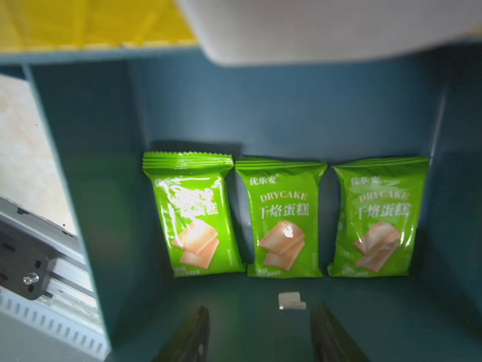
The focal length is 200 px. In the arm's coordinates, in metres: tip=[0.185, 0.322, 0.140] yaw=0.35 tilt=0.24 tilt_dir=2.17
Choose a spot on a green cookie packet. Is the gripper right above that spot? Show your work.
Green cookie packet: pixel (185, 175)
Where the gripper would land: (273, 223)
Gap right in the picture ≈ -0.075 m
Gap up in the picture ≈ 0.042 m
Picture right, in the arm's axes = (cos(yaw), sin(yaw)) = (cos(0.35), sin(0.35)) = (0.939, 0.343)
Picture up, in the arm's axes = (-sin(yaw), cos(yaw)) = (-0.343, 0.939)
Move = gap right × picture right + gap up × picture up = -0.075 × (0.939, 0.343) + 0.042 × (-0.343, 0.939) = (-0.085, 0.014) m
New position = tip + move = (0.185, 0.322) + (-0.085, 0.014) = (0.100, 0.336) m
Length of the move = √((-0.085)² + 0.014²) = 0.086 m
Lined up (within 0.02 m)? 0.086 ≥ 0.02, so no
